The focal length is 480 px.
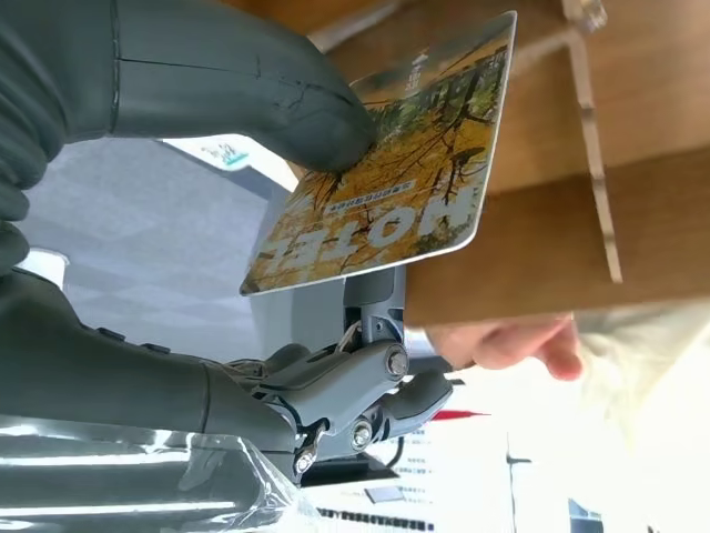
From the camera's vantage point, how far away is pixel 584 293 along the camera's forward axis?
0.203m

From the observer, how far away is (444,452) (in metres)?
4.941

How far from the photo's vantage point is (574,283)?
20.7cm

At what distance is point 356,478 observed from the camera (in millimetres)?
1097

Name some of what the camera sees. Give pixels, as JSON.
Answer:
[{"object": "room key card", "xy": [395, 166]}]
